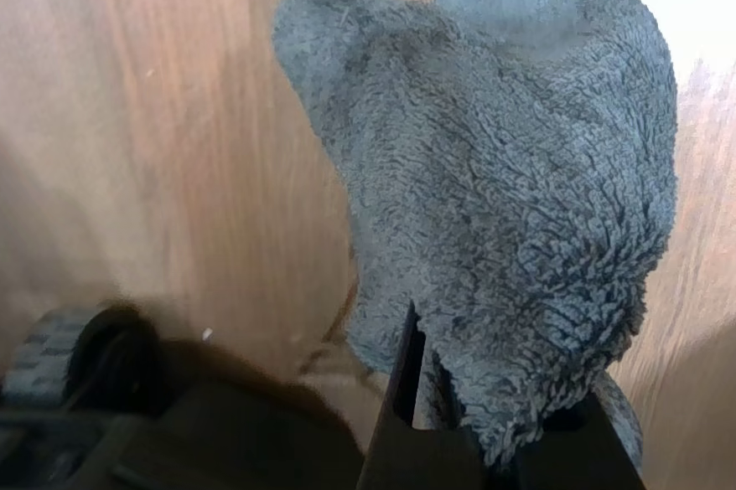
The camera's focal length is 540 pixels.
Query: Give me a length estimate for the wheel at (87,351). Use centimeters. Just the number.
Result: 12.5
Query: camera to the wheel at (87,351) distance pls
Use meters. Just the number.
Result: 0.449
